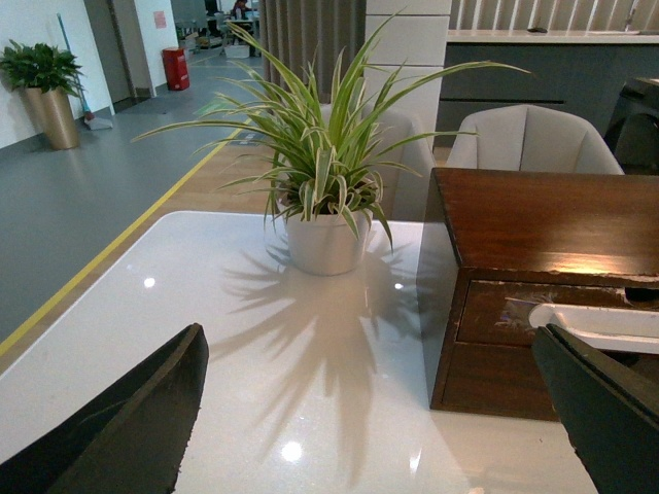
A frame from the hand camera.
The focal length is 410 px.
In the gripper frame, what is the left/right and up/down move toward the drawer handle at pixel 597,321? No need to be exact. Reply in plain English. The alignment correction needed for the drawer handle at pixel 597,321 in the tool frame is 24 cm to the right and 17 cm down.
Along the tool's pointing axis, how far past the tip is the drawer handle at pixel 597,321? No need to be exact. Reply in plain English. For the fingertips to be even with the drawer handle at pixel 597,321, the arm must advance 22 cm.
